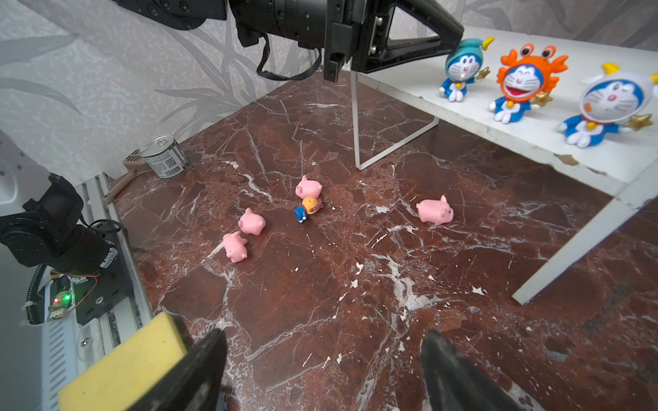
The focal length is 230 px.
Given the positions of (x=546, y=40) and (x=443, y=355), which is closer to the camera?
(x=443, y=355)

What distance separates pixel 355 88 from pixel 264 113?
0.396 metres

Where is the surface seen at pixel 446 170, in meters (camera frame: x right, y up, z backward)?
(0.217, 0.060, -0.399)

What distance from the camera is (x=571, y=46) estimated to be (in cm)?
25.7

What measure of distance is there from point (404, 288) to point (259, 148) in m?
0.419

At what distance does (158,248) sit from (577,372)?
21.83 inches

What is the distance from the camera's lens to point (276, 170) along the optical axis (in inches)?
18.86

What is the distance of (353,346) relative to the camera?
0.844ft

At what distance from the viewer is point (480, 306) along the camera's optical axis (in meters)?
0.260

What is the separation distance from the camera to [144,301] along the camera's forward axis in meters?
0.339

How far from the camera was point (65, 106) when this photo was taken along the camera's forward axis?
50.6 centimetres

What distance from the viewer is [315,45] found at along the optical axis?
0.220m

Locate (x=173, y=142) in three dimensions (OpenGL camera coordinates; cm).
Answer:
(-32.0, 13.2, -50.6)

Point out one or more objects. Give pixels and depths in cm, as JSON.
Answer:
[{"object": "small orange-and-blue figurine", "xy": [308, 209], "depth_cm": 37.0}, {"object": "tin can", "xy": [165, 161], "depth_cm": 49.8}]

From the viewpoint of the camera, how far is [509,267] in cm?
28.1

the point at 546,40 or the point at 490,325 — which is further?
the point at 546,40

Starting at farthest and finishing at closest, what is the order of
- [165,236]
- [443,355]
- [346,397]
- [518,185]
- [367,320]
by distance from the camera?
[165,236] → [518,185] → [367,320] → [346,397] → [443,355]

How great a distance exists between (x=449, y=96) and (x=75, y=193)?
1.626 ft
